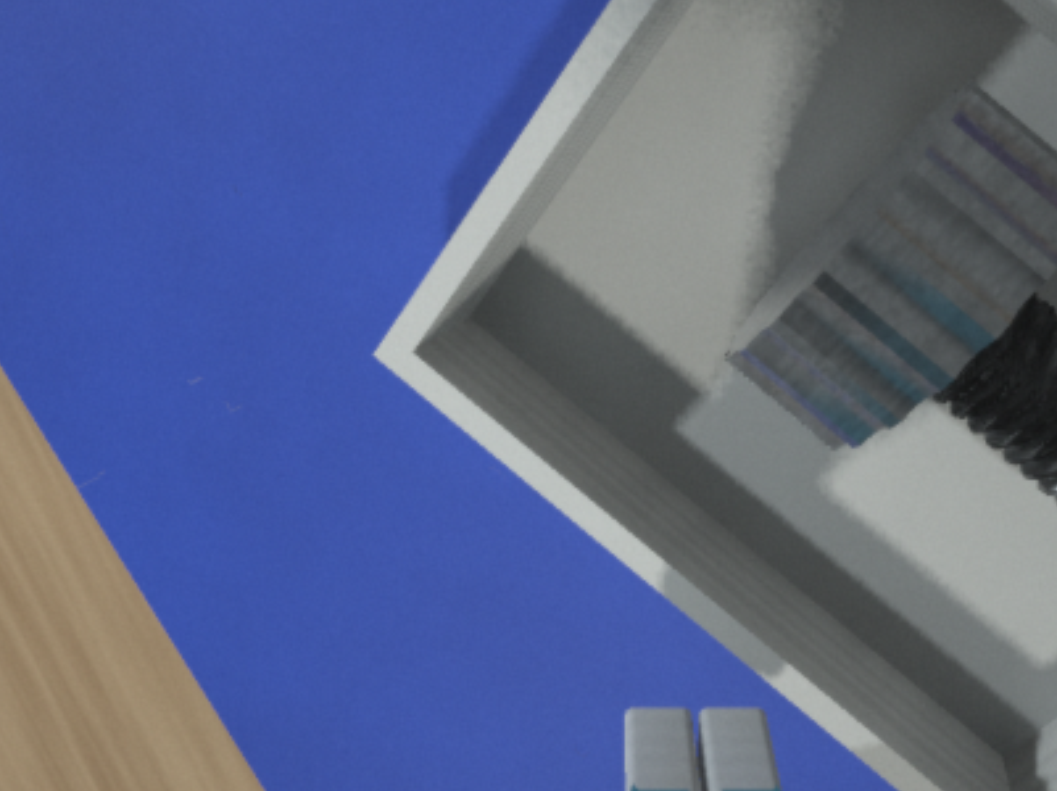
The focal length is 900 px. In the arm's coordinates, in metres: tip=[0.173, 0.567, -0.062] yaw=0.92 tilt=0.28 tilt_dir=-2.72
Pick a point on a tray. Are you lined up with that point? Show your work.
Tray: at (926, 523)
Where the gripper would land: (726, 596)
Offset right in the picture ≈ 0.028 m
Offset up in the picture ≈ 0.018 m
Picture right, in the arm's axes = (cos(yaw), sin(yaw)) = (cos(0.92), sin(0.92)) = (0.606, 0.796)
Picture up, in the arm's axes = (-sin(yaw), cos(yaw)) = (-0.796, 0.606)
Move = offset right × picture right + offset up × picture up = 0.028 × (0.606, 0.796) + 0.018 × (-0.796, 0.606) = (0.003, 0.033) m
Target = tip + move = (0.173, 0.567) + (0.003, 0.033) = (0.176, 0.600) m
Length of the move = √(0.003² + 0.033²) = 0.033 m
Lined up (within 0.02 m)? 0.033 ≥ 0.02, so no
